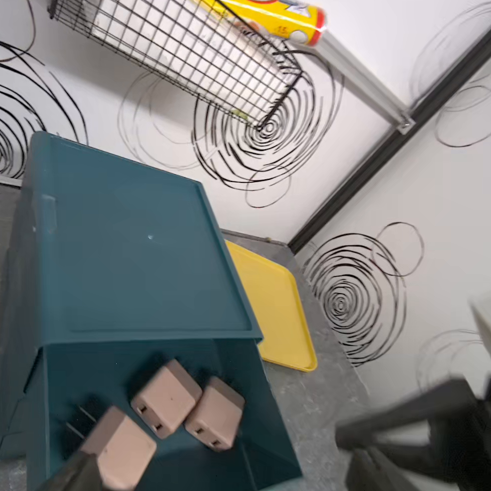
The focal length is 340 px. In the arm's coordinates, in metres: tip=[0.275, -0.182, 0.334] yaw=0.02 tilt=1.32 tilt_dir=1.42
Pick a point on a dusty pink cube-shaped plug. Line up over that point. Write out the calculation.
Dusty pink cube-shaped plug: pixel (214, 417)
Going straight down, the gripper lands: below the picture
Gap right in the picture ≈ 0.092 m
Gap up in the picture ≈ 0.093 m
Picture right, in the arm's axes = (cos(yaw), sin(yaw)) = (cos(0.02), sin(0.02)) = (1.000, 0.020)
Picture up, in the arm's axes = (-sin(yaw), cos(yaw)) = (-0.020, 1.000)
Move = gap right * picture right + gap up * picture up = 0.092 * (1.000, 0.020) + 0.093 * (-0.020, 1.000) = (0.090, 0.095) m
Goal = tip + move = (0.275, -0.182) + (0.090, 0.095) = (0.365, -0.087) m
Distance to move = sqrt(0.090^2 + 0.095^2) = 0.131 m
Lined up before moving (within 0.02 m)? 0.131 >= 0.02, so no
